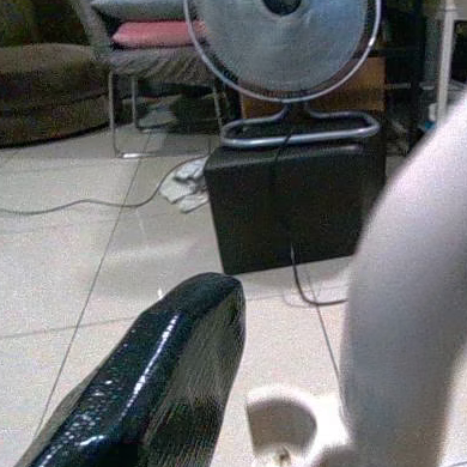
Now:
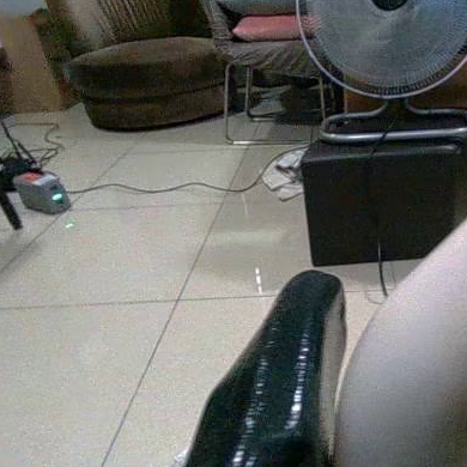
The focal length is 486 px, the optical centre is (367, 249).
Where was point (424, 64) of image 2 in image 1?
[321, 68]
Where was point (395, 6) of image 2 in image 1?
[288, 11]
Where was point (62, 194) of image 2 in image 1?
out of view
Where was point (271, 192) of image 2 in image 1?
[171, 204]
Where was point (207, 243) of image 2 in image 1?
[105, 264]
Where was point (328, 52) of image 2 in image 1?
[222, 57]
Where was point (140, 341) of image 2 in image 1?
[37, 375]
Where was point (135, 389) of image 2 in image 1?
[36, 427]
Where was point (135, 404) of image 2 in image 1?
hidden
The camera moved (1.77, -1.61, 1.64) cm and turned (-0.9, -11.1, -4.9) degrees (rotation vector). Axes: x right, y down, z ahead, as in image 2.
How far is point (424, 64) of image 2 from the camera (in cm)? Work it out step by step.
In image 1: (321, 68)
Lens distortion: small
With the camera's turn undone = (321, 68) rotated by (0.9, 11.1, 4.9) degrees = (432, 59)
Shift in x = 432 - 424 = 8 px, too small to triangulate
Depth: about 105.3 cm
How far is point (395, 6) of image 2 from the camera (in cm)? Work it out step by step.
In image 1: (288, 11)
Lens distortion: small
With the camera's turn undone = (288, 11) rotated by (0.9, 11.1, 4.9) degrees = (403, 2)
Shift in x = 403 - 395 = 8 px, too small to triangulate
Depth: about 101.5 cm
